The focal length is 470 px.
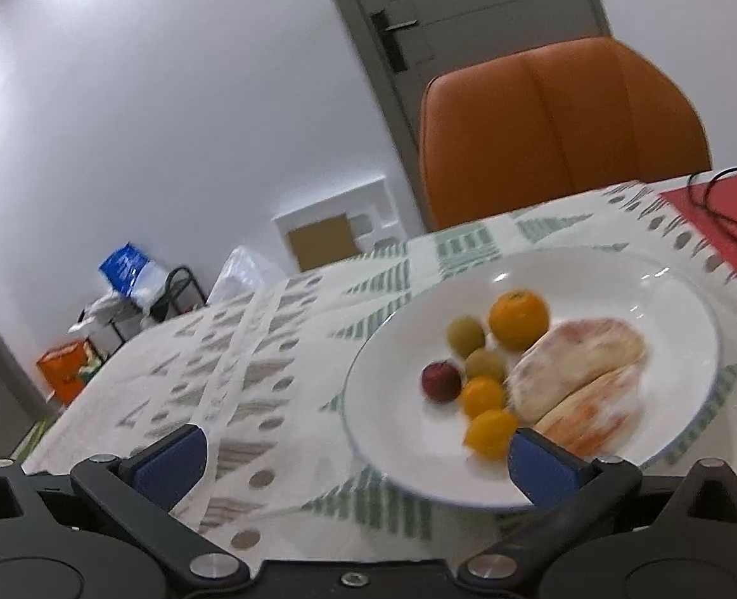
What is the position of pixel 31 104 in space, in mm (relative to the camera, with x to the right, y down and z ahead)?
(-1516, -904, 1611)

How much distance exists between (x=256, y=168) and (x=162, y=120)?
442 mm

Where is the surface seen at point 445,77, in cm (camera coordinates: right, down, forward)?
(12.2, -34.9, 68.2)

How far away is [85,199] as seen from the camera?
1.825 metres

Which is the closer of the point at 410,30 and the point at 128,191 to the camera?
the point at 410,30

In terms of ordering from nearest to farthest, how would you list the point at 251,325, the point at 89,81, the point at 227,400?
the point at 227,400 < the point at 251,325 < the point at 89,81

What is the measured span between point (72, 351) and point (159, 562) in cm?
251.0

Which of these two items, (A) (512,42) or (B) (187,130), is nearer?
(A) (512,42)

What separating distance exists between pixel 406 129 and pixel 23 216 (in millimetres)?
1888

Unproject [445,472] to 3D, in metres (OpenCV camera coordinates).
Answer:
(0.037, 0.083, 0.215)

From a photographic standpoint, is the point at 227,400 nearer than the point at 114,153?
Yes

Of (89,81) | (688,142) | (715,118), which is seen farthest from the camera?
(89,81)

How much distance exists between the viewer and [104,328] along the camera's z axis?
2030 mm

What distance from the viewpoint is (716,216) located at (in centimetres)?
32.3

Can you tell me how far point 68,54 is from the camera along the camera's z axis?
4.921ft

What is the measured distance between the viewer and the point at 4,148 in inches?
67.55

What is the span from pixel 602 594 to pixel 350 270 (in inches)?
18.45

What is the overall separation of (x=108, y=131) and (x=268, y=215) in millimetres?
795

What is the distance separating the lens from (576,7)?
1279mm

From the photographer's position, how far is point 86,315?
1882 mm

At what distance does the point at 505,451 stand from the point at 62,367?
102.14 inches

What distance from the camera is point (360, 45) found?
1452 mm

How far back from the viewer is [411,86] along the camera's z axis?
4.945 ft
